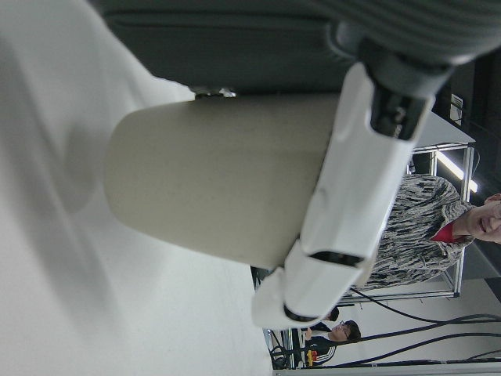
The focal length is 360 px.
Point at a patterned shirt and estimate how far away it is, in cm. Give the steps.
Position in the image: (428, 203)
Endpoints: (411, 283), (447, 182)
Size in the image = √((447 - 411)² + (283 - 182)²) = 107 px
Real size ≈ 44.0 cm
Depth = focal length × real size / size in the image = 360 × 44.0 / 107 = 148.0 cm
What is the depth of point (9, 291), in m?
0.118
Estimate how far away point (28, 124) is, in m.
0.134
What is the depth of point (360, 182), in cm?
7.9
